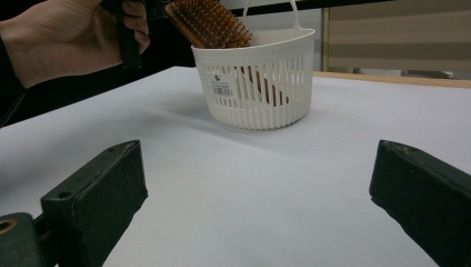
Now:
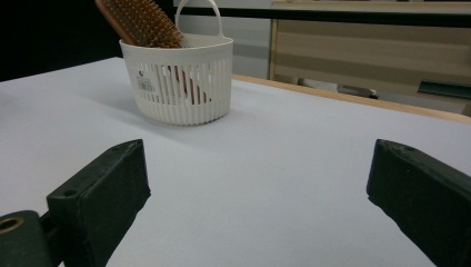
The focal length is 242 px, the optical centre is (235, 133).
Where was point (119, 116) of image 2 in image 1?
[193, 124]
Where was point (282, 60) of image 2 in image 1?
[337, 51]
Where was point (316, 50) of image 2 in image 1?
[376, 35]
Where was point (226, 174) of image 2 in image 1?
[331, 184]
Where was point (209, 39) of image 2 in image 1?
[282, 33]
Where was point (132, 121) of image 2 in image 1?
[208, 129]
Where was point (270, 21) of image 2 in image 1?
[321, 11]
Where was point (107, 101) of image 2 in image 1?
[178, 110]
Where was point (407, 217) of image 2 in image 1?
on the gripper
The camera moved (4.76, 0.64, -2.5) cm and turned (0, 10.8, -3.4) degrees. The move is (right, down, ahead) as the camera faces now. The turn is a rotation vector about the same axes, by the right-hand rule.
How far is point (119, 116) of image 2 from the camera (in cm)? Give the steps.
Same point in image 1: (193, 124)
Lens distortion: small
Without the rotation = (193, 124) rotated by (0, -10.8, 3.4) degrees = (145, 120)
Parallax in x = 145 - 119 = 26 px
Pixels from centre = 145 - 235 = -90 px
Depth = (focal length · move right - pixels from centre · move ahead) / parallax = (242 · 4.76 - (-90) · (-2.5)) / 26 = (1151.92 - 225) / 26 = 926.92 / 26 = 35.7 cm
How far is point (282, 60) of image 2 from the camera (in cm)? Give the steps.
Same point in image 1: (337, 51)
Lens distortion: small
Without the rotation = (337, 51) rotated by (0, -10.8, 3.4) degrees = (291, 60)
Parallax in x = 291 - 282 = 9 px, too small to triangulate
Depth ≈ 150.2 cm
